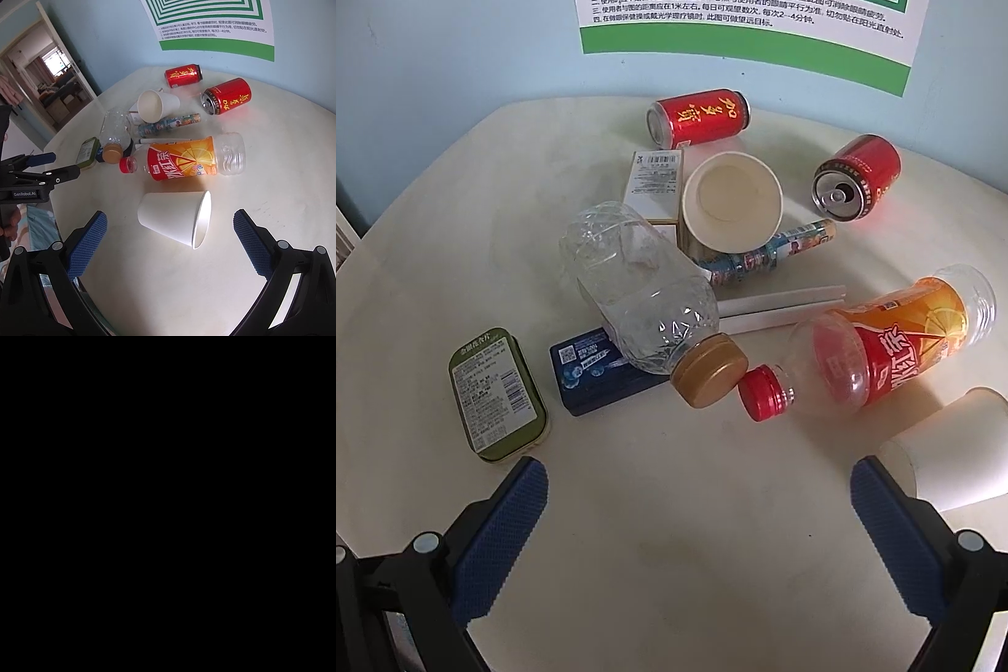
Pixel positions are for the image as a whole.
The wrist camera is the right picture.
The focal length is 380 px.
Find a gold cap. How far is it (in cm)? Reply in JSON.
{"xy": [709, 372], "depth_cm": 18.3}
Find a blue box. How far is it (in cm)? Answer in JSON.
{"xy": [592, 372], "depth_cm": 23.4}
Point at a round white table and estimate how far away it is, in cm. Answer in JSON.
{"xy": [697, 581], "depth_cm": 19.6}
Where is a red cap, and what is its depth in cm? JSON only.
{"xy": [763, 393], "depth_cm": 20.1}
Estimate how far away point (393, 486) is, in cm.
21.5
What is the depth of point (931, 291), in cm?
21.4
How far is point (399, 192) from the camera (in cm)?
84.1
